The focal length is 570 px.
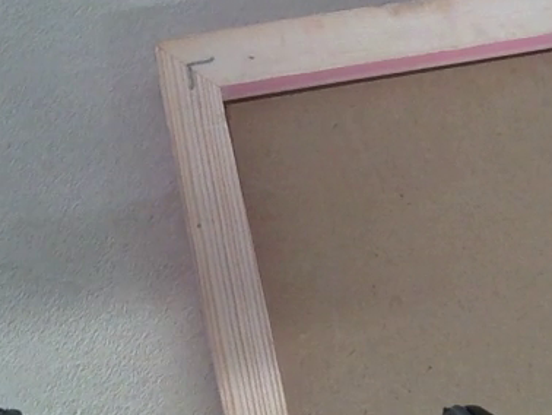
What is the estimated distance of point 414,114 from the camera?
0.172 meters

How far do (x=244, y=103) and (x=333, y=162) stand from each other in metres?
0.030

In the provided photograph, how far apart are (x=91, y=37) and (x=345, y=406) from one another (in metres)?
0.125

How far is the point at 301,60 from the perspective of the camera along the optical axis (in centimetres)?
16.1

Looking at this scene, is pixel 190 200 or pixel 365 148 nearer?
pixel 190 200

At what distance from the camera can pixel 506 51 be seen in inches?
6.80

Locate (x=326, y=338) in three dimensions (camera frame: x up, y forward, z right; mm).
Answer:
(-36, 157, 14)

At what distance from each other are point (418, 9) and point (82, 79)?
0.095 meters

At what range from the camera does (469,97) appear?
17.5cm

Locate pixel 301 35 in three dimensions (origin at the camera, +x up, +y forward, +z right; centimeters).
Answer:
(4.7, 16.0, 0.7)

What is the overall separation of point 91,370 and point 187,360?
1.01 inches

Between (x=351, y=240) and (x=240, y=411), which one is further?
(x=351, y=240)

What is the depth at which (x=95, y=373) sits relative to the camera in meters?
0.146

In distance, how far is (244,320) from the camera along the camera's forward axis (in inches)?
5.62

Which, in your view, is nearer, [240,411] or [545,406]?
[240,411]

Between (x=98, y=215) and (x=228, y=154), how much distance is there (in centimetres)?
3.9

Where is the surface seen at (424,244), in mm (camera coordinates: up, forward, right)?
(-11, 166, 42)

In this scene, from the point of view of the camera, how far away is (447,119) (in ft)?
0.568

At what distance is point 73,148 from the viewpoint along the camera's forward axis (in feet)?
0.507

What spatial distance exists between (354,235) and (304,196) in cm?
1.8

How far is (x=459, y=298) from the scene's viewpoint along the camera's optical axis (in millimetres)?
165
